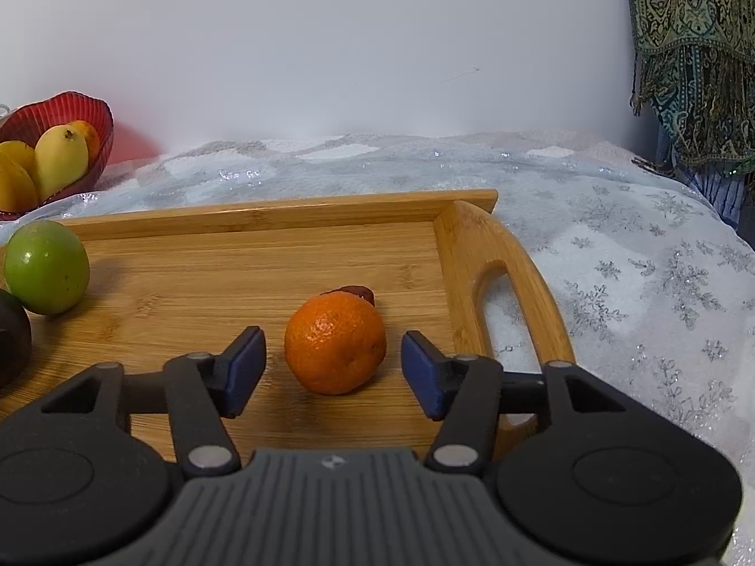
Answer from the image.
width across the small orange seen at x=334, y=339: 3.8 cm
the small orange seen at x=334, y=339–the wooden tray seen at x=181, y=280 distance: 13.5 cm
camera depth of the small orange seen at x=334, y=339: 14.4 cm
